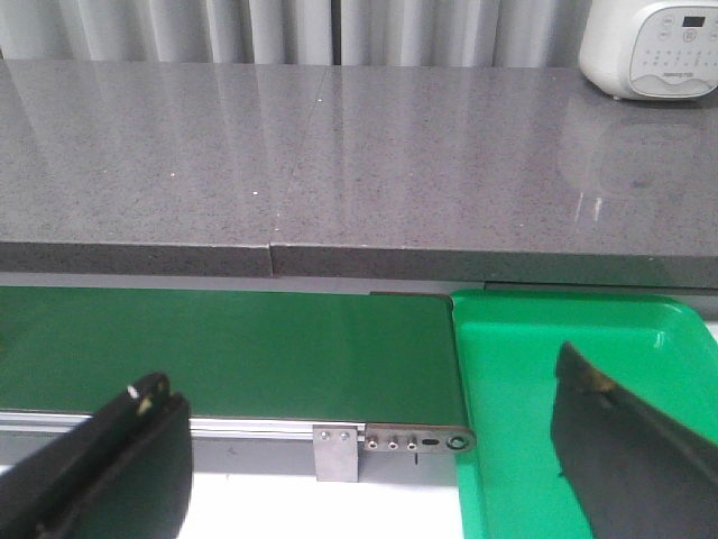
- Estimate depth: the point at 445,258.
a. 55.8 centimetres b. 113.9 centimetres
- a
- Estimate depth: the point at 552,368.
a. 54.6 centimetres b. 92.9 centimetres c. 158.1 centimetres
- a
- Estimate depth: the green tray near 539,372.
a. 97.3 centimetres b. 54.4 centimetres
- b
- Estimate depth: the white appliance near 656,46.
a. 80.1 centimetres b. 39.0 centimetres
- a
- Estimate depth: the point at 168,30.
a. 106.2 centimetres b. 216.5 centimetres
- a
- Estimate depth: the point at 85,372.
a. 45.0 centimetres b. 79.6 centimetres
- a
